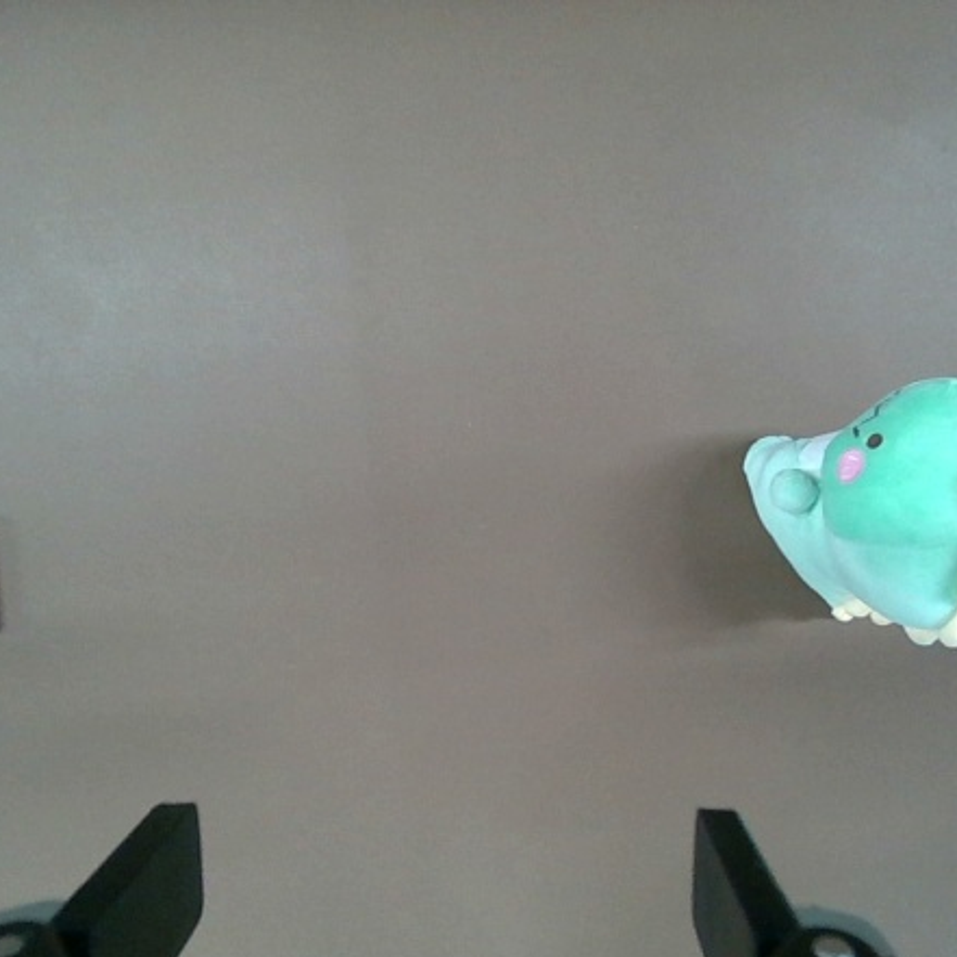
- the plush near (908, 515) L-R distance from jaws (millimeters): 202 right
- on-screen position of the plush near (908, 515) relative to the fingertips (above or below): above
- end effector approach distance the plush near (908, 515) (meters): 0.24
